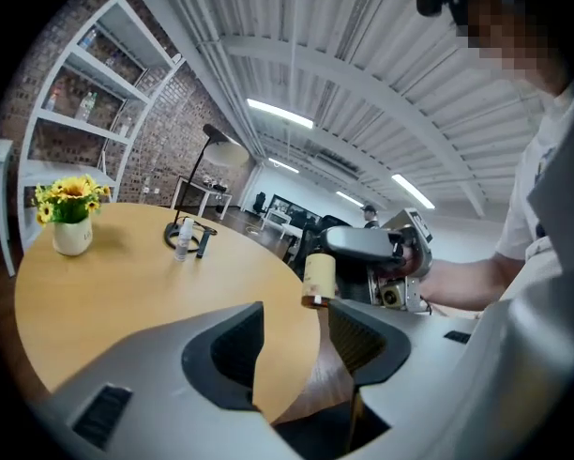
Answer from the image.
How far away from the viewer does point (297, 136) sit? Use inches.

137.4 in

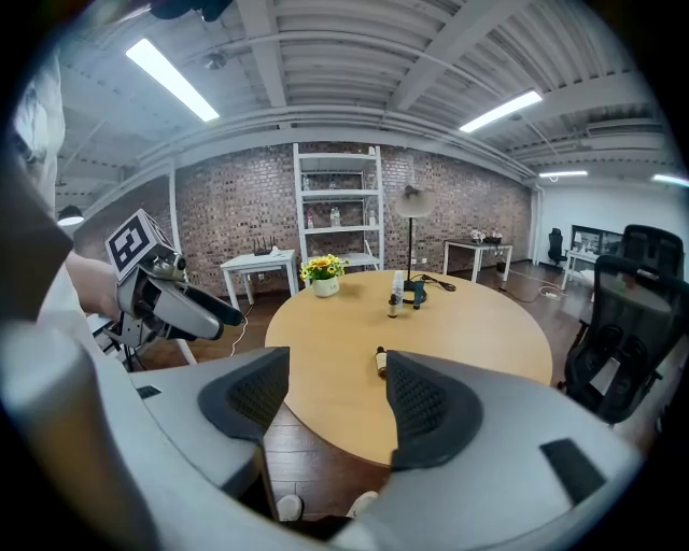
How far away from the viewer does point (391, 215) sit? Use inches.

101.9 in

